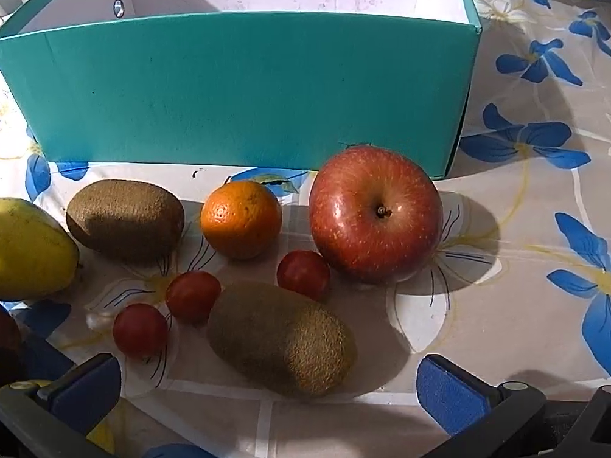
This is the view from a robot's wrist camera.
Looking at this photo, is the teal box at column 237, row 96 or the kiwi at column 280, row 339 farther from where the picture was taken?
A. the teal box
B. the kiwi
A

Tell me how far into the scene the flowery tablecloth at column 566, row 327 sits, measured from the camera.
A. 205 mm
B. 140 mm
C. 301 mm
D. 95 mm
A

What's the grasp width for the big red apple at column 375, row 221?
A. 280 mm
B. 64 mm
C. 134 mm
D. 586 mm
B

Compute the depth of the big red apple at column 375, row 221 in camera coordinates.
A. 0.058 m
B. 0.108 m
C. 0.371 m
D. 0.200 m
D

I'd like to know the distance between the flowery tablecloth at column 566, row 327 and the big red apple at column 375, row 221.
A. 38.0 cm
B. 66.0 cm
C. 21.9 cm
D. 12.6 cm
D

